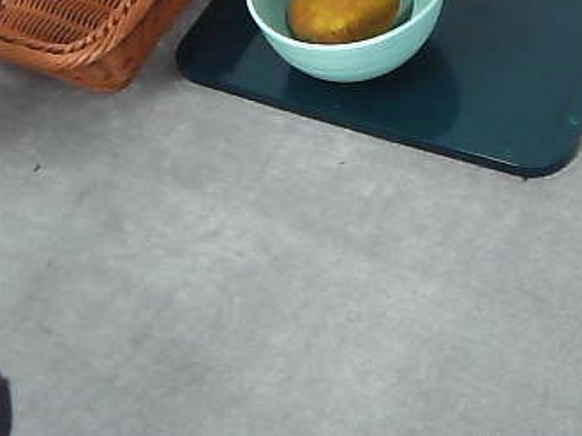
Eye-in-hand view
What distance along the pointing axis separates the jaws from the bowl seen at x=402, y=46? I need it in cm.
34.7 cm
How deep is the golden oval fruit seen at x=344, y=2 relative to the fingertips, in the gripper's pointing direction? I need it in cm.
36.8 cm
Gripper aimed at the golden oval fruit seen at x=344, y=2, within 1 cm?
no
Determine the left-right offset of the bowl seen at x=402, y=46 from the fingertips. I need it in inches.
2.2 in to the right
